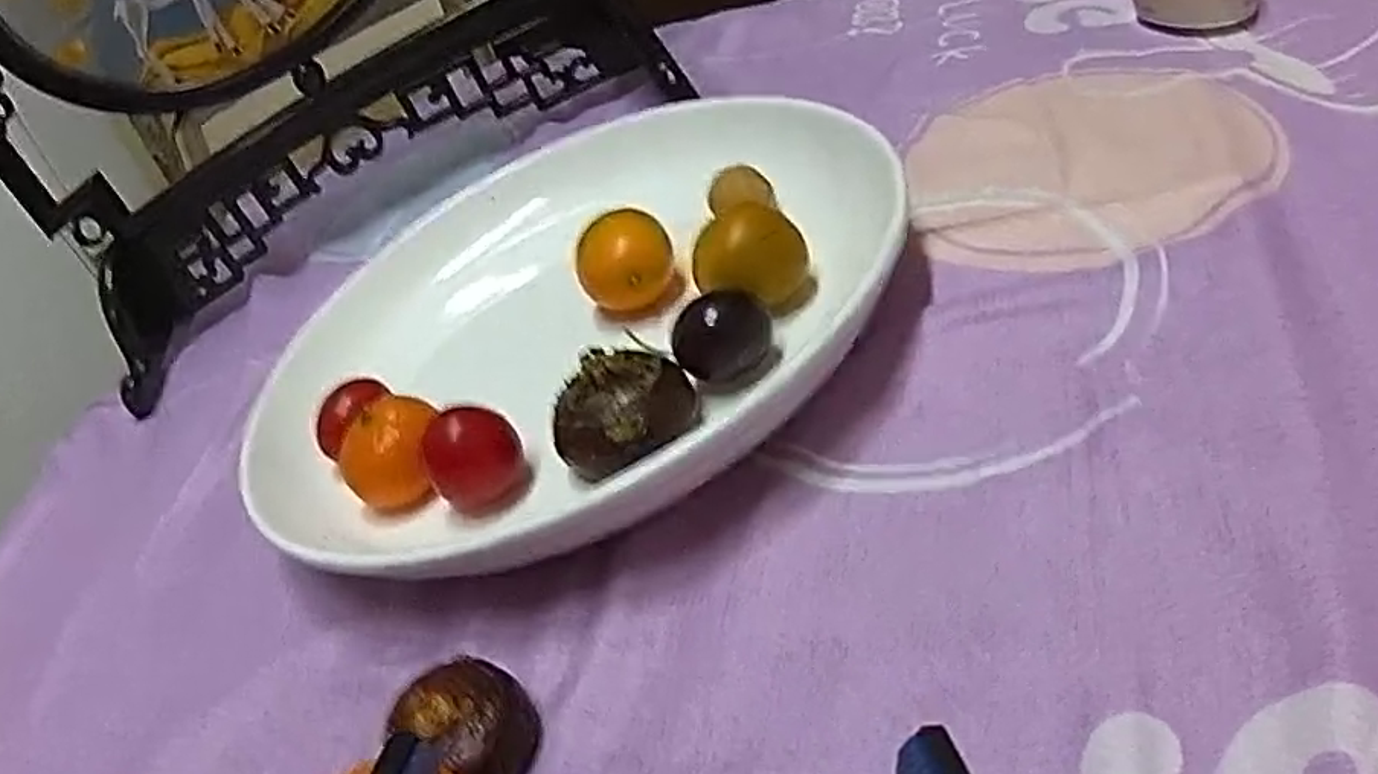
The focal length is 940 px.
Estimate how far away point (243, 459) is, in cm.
32.0
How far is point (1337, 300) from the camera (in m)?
0.212
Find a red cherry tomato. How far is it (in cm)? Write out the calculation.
Location: (471, 447)
Opposite edges: (448, 409), (500, 504)
Size in the image = sqrt((500 - 448)**2 + (504 - 409)**2) = 108 px
Physical size ~ 3.2 cm
Distance from the camera = focal length * physical size / size in the image = 940 * 3.2 / 108 = 27.9 cm
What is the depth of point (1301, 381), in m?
0.202
